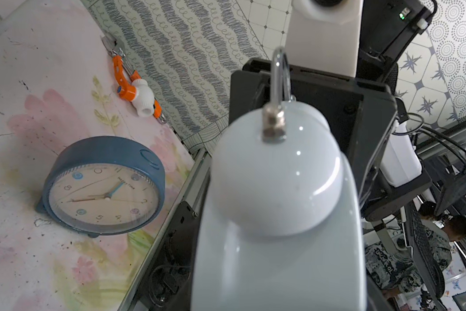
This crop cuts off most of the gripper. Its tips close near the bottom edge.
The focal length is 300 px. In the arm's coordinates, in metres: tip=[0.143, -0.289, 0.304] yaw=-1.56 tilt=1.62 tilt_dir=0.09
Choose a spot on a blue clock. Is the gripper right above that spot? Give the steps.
Blue clock: at (104, 186)
Going straight down, the gripper lands: below the image
Error right in the image ≈ -0.024 m
Error up in the image ≈ 0.223 m
Image right, in the arm's axes = (cos(yaw), sin(yaw)) = (cos(-1.56), sin(-1.56)) = (0.011, -1.000)
Image up, in the arm's axes = (-sin(yaw), cos(yaw)) = (1.000, 0.011)
Move = error right × image right + error up × image up = -0.024 × (0.011, -1.000) + 0.223 × (1.000, 0.011) = (0.223, 0.026) m
Target = tip + move = (0.143, -0.289) + (0.223, 0.026) = (0.366, -0.263) m
Distance to move = √(0.223² + 0.026²) = 0.225 m
Lined up (within 0.02 m)? 0.225 ≥ 0.02, so no
